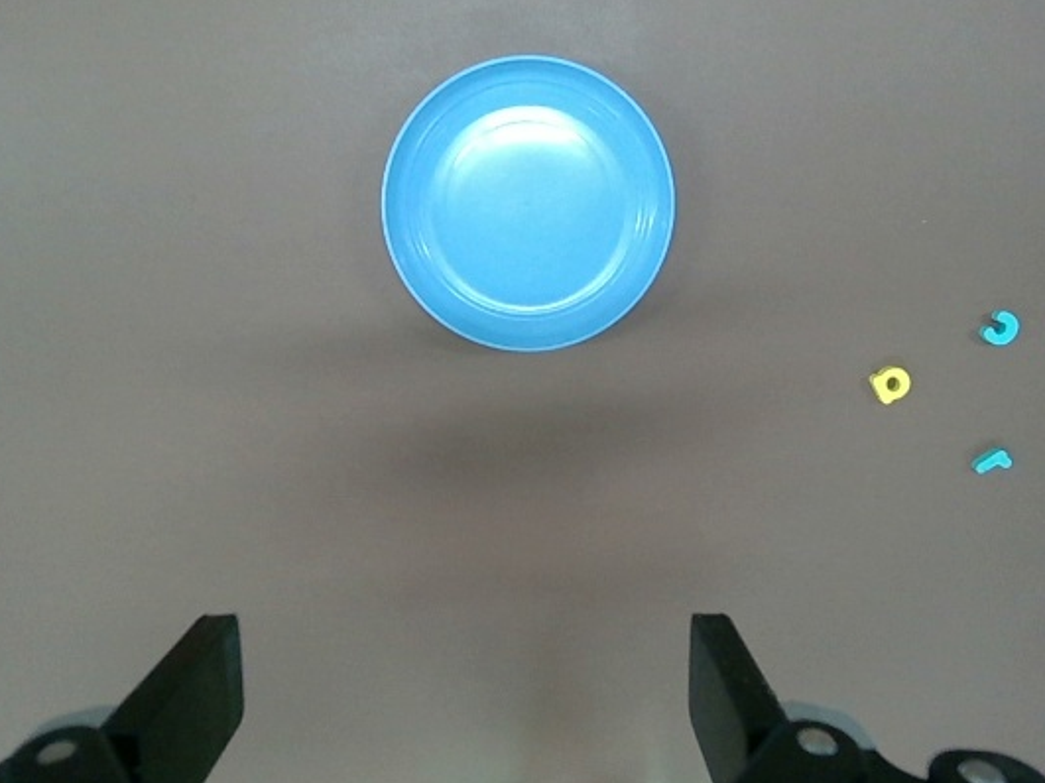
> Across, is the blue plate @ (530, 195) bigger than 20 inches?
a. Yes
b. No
b
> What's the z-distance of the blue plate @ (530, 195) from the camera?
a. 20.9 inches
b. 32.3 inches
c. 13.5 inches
a
